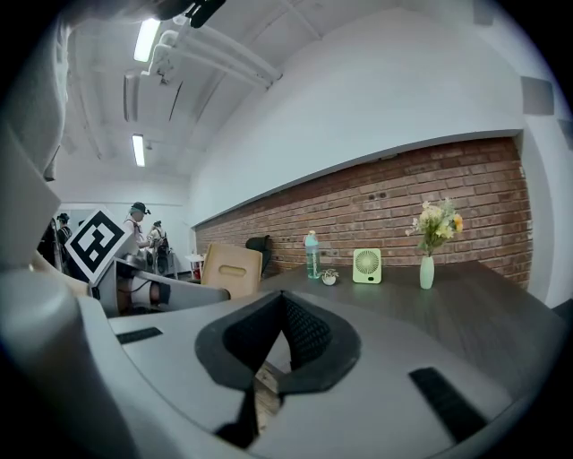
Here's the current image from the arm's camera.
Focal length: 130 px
depth offset the spot at (167, 170) relative to the spot at (287, 146): 2.04 m.
camera range to the wooden chair at (231, 268): 0.19 m.
distance between the wooden chair at (231, 268) and the spot at (181, 133): 3.37 m.
